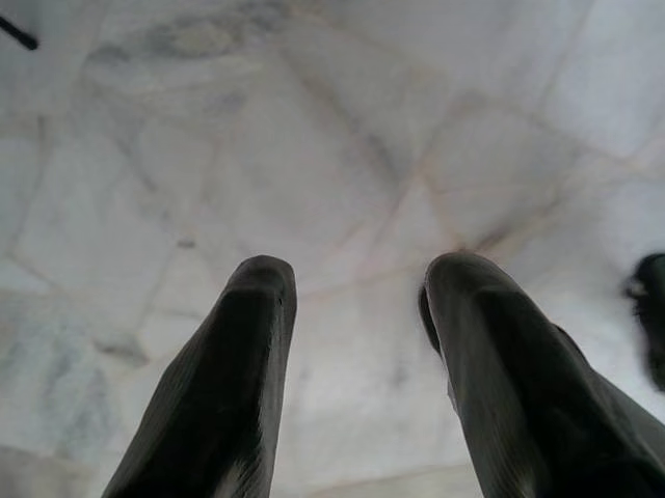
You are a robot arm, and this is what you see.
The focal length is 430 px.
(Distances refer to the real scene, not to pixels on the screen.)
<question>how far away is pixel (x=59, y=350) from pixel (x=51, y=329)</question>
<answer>about 4.5 cm</answer>
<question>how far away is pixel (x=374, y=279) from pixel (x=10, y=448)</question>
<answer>about 83.9 cm</answer>
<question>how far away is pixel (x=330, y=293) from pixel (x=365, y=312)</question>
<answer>about 6.3 cm</answer>
